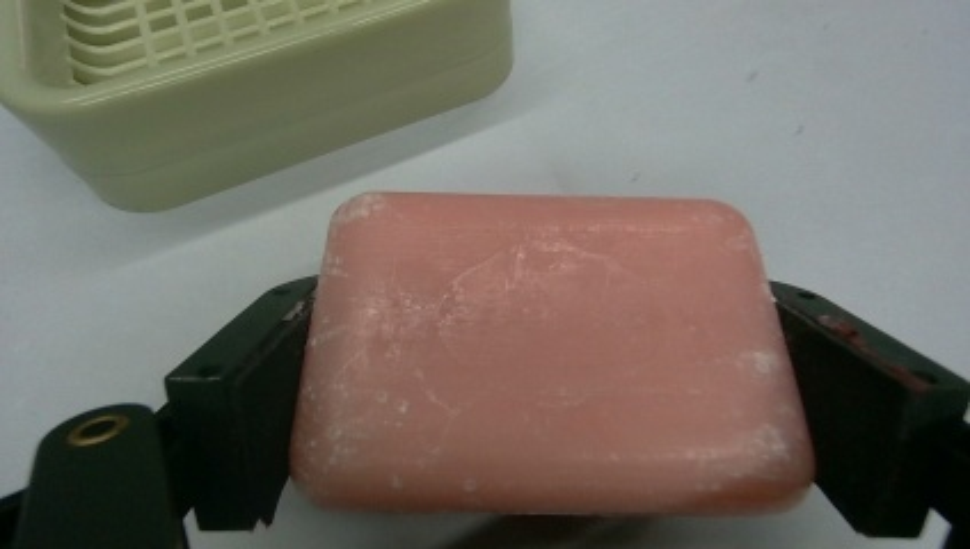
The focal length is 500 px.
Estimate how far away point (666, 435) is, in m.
0.064
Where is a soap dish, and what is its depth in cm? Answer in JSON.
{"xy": [184, 94], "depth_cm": 10.7}
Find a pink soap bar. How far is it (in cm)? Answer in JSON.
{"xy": [547, 369], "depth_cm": 6.7}
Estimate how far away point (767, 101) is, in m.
0.144
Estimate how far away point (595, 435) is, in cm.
6.3
